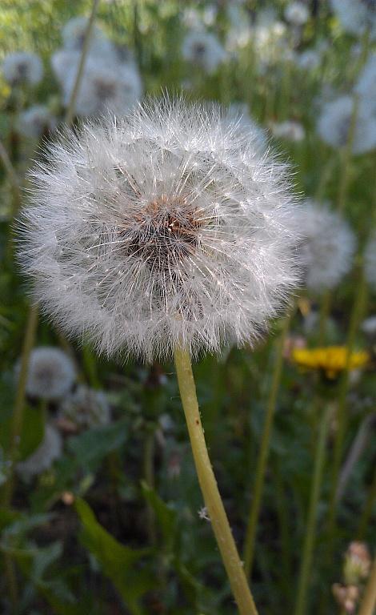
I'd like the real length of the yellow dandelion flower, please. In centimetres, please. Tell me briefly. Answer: Around 3.9 centimetres long.
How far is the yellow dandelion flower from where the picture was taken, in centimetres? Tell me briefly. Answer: Approximately 52.9 centimetres.
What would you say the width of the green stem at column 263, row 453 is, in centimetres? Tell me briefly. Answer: Probably around 0.3 centimetres.
